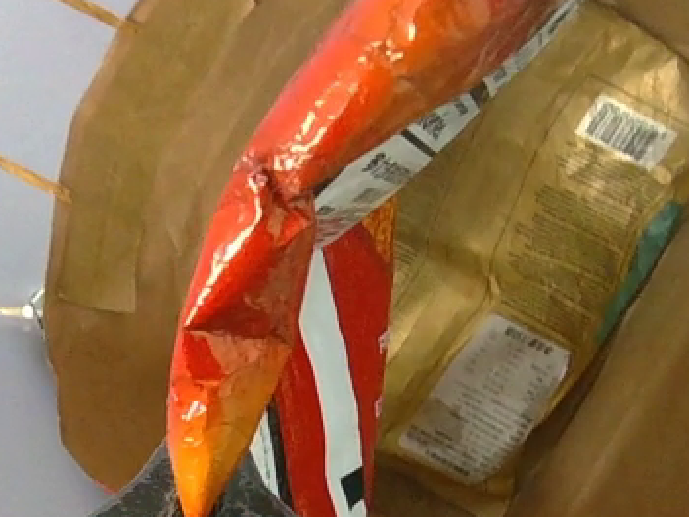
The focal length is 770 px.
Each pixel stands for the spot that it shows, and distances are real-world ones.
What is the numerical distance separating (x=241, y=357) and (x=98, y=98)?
24.3 cm

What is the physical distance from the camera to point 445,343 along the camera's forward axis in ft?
1.35

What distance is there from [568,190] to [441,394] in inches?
5.03

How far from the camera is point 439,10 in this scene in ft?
0.32

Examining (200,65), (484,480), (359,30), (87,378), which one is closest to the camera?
(359,30)

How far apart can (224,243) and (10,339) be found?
0.62 metres

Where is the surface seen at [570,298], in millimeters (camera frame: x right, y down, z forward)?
(120, 23, 429)

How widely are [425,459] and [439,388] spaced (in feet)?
0.14

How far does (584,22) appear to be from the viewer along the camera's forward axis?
1.322ft

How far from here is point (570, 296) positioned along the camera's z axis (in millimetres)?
429

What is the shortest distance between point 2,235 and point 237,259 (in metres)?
0.55

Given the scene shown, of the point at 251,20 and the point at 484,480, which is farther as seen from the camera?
the point at 484,480

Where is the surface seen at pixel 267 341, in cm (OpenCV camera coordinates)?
(-1.0, 1.1, 9.8)

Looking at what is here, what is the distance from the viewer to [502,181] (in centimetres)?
42.4

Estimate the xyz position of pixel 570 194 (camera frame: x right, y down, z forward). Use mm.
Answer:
(119, -33, 434)

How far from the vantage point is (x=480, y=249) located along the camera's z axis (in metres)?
0.42

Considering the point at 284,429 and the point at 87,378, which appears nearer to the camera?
the point at 284,429

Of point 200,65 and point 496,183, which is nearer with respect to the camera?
point 200,65

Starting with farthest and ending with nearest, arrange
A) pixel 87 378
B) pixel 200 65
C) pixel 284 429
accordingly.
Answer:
pixel 200 65 > pixel 87 378 > pixel 284 429

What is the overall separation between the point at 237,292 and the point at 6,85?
1.454 ft

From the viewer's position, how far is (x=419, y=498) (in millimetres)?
450

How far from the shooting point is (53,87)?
19.54 inches

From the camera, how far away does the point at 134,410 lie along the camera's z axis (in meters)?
0.32
